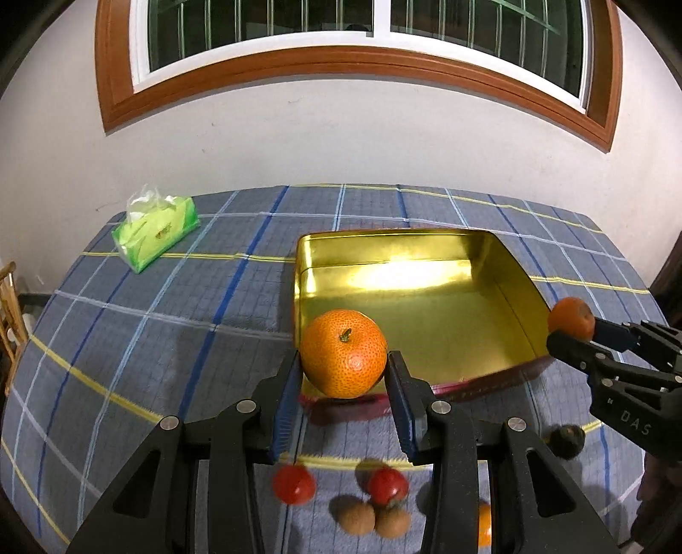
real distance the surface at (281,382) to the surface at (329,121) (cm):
56.7
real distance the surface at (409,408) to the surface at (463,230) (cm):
26.1
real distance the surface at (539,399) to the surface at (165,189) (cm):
87.3
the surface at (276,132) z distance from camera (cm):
50.4
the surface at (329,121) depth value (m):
0.490
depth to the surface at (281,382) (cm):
8.5
